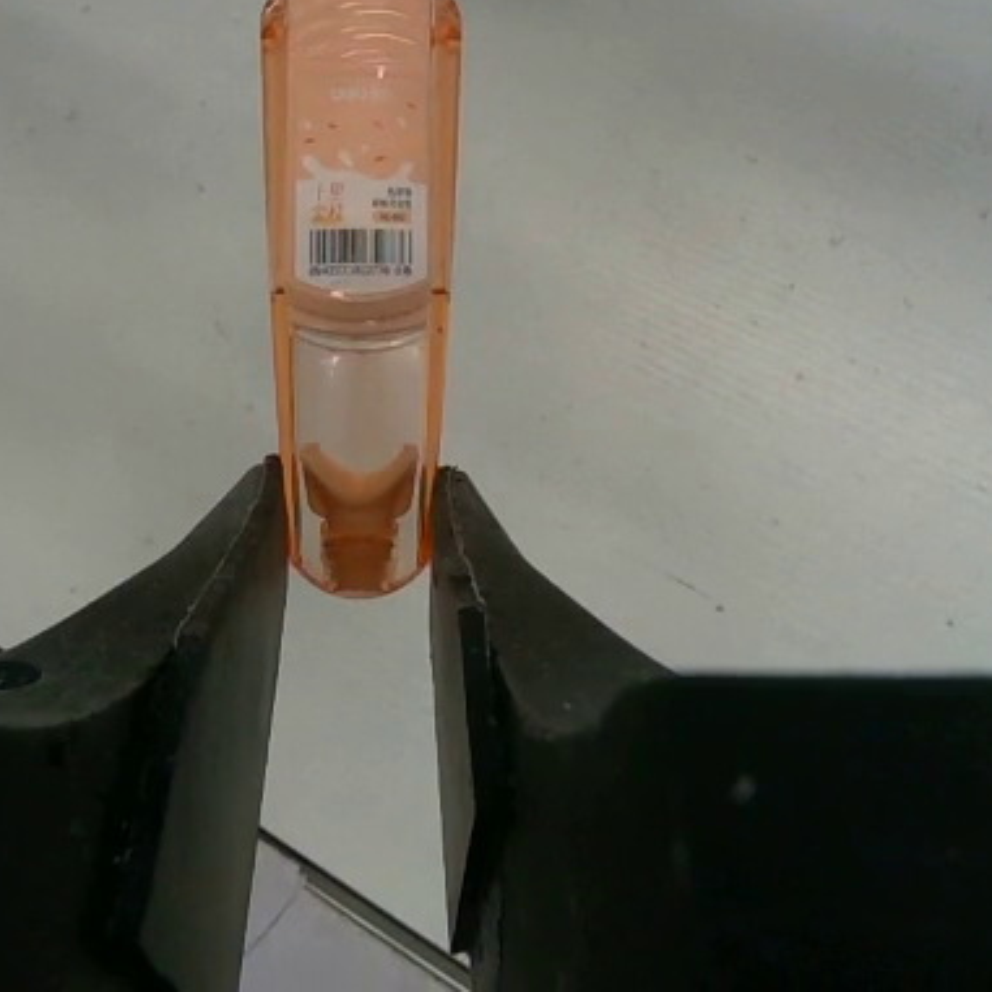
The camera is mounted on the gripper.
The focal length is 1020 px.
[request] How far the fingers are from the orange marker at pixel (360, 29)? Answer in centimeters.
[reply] 6 centimeters.
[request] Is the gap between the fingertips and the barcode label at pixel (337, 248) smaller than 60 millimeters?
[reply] Yes.
